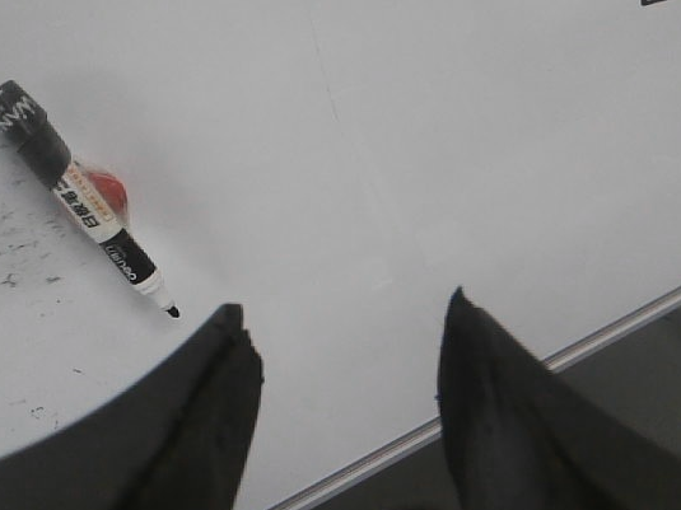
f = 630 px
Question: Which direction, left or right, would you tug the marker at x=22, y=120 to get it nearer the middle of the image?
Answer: Right

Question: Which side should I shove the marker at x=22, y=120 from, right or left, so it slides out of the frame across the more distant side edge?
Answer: Left

